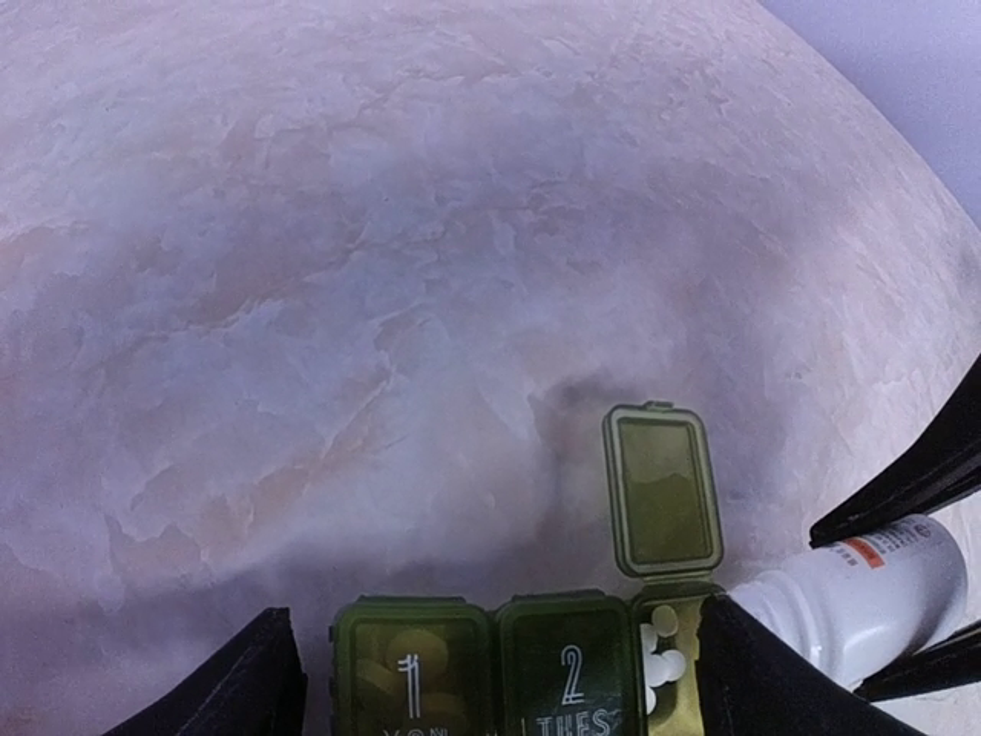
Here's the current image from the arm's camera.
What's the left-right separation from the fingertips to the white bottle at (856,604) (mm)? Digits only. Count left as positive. -67
